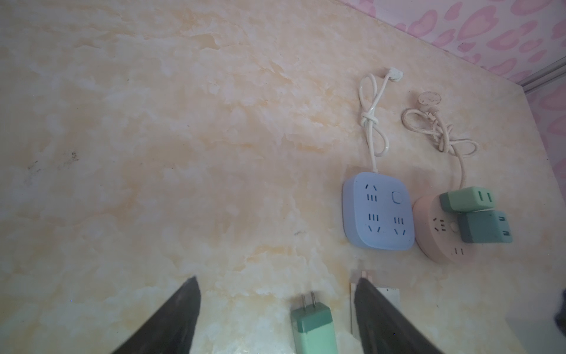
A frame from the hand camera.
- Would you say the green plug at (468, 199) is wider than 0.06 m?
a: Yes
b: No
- b
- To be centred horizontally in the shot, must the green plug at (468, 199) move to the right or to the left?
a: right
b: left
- b
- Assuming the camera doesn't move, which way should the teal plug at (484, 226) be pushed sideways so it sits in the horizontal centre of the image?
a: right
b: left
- b
